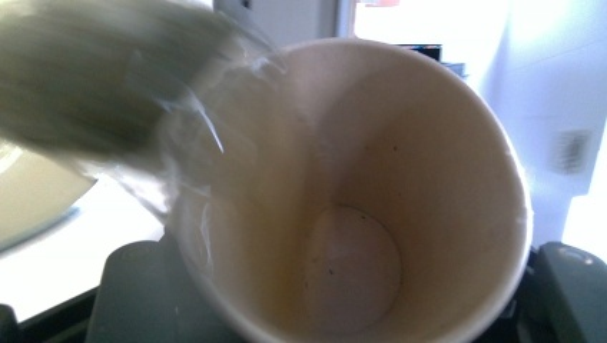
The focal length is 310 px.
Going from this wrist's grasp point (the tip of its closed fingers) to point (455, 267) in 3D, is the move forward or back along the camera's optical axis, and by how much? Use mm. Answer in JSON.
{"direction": "back", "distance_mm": 29}

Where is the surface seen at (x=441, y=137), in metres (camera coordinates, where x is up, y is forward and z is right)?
(0.010, 0.092, 0.041)

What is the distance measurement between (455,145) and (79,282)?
0.299 m

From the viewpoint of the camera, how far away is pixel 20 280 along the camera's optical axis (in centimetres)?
21.5

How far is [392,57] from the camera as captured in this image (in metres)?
0.090

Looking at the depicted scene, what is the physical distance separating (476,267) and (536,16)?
1472 mm

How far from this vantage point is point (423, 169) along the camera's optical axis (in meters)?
0.102

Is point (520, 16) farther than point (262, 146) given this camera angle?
Yes

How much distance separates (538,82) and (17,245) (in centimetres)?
148.4

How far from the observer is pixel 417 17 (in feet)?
5.137

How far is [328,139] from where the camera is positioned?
0.402 feet

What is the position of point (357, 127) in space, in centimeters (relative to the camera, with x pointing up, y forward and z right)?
(1.6, 11.6, 2.0)

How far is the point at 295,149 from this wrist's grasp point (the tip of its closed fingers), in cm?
2.0

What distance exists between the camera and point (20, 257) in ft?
0.702

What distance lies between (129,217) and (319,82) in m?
0.280

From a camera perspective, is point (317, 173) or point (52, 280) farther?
point (52, 280)

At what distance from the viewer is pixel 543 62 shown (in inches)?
44.73

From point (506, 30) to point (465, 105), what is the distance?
4.866ft

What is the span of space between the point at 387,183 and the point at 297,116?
0.047m

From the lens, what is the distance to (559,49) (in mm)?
1094

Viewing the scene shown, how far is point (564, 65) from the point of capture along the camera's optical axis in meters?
1.085

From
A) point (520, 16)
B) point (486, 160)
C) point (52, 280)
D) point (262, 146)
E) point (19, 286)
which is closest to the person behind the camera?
point (486, 160)

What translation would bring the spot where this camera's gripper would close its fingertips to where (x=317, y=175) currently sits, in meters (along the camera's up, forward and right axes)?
(0.005, 0.022, -0.003)

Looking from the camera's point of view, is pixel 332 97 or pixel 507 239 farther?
pixel 332 97

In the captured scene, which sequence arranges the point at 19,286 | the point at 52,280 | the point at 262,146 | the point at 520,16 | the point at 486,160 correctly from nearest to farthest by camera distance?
1. the point at 486,160
2. the point at 262,146
3. the point at 19,286
4. the point at 52,280
5. the point at 520,16

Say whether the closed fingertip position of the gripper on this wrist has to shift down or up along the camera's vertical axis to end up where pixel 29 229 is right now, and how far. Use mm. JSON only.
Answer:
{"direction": "down", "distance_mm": 35}

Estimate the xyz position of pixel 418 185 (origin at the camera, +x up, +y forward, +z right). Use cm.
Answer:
(-0.5, 10.8, 4.0)
